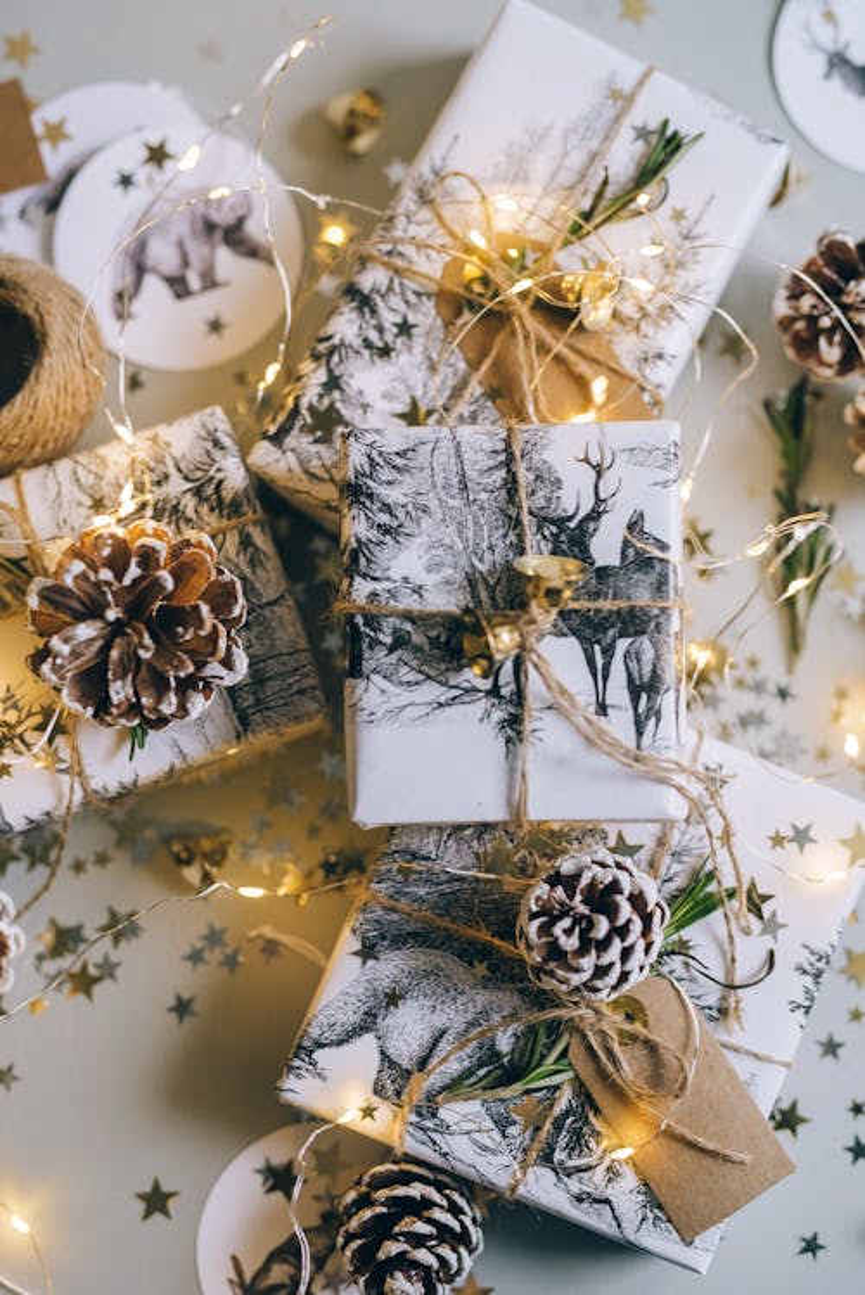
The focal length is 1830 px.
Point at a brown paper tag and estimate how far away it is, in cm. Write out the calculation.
Pixel: (699, 1112)
Edges: (630, 991), (737, 1209)
Apparent size = sqrt((737 - 630)^2 + (1209 - 991)^2) = 243 px
Real size ≈ 8.2 cm
Depth = focal length * real size / apparent size = 1830 * 8.2 / 243 = 61.8 cm
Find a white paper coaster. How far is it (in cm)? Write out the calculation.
Pixel: (179, 249)
Edges: (101, 151), (253, 344)
Apparent size = sqrt((253 - 101)^2 + (344 - 151)^2) = 246 px
Real size ≈ 9.5 cm
Depth = focal length * real size / apparent size = 1830 * 9.5 / 246 = 70.7 cm
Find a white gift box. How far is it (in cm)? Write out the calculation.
Pixel: (466, 562)
Edges: (483, 822), (535, 427)
Apparent size = sqrt((535 - 483)^2 + (822 - 427)^2) = 398 px
Real size ≈ 13.0 cm
Depth = focal length * real size / apparent size = 1830 * 13.0 / 398 = 59.8 cm
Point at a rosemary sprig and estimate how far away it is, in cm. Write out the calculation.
Pixel: (791, 502)
Edges: (794, 384), (794, 664)
Apparent size = 664 - 384 = 280 px
Real size ≈ 10.7 cm
Depth = focal length * real size / apparent size = 1830 * 10.7 / 280 = 69.9 cm
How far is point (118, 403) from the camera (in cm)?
69.8
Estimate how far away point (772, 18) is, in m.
0.712
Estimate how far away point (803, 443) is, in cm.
70.4
